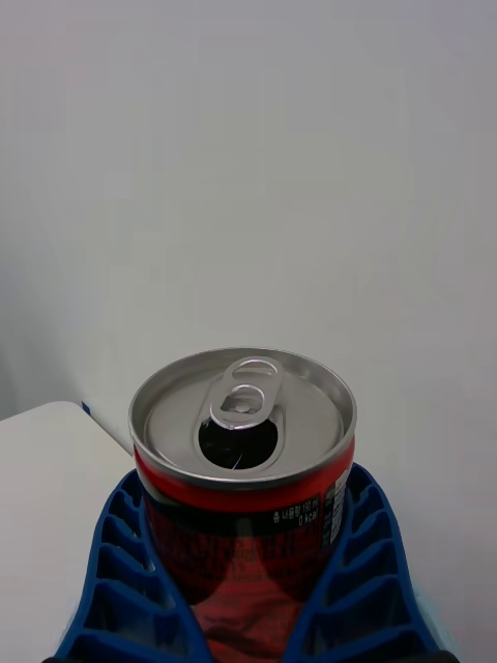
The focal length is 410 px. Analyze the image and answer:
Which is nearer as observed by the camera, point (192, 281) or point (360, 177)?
point (360, 177)

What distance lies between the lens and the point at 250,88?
29.4 centimetres

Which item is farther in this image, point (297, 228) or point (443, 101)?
point (297, 228)

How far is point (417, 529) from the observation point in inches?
11.85

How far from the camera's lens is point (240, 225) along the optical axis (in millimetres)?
337

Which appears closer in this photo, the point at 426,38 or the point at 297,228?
the point at 426,38

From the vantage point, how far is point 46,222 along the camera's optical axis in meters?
0.59

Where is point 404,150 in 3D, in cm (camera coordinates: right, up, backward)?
(9.3, 10.7, -23.5)

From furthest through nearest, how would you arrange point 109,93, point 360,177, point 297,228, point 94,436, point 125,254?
1. point 94,436
2. point 125,254
3. point 109,93
4. point 297,228
5. point 360,177

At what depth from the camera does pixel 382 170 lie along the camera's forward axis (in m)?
0.25

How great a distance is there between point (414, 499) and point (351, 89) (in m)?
0.28

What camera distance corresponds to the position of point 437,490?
11.09 inches

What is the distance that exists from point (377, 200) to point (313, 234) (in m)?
0.05

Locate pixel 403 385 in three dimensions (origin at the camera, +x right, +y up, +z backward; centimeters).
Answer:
(10.9, -3.5, -27.8)

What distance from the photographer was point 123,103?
1.298 ft

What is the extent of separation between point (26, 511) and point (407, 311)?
47.7 centimetres

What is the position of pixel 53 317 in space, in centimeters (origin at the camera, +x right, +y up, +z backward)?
(-31.7, 2.8, -67.2)

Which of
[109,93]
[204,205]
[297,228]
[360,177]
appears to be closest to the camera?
[360,177]

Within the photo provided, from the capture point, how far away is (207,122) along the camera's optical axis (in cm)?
33.0

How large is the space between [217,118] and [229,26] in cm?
6.1

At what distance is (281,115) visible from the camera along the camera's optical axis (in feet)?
0.93

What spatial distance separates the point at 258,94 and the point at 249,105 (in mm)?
11

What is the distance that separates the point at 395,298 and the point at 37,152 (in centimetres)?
52.5
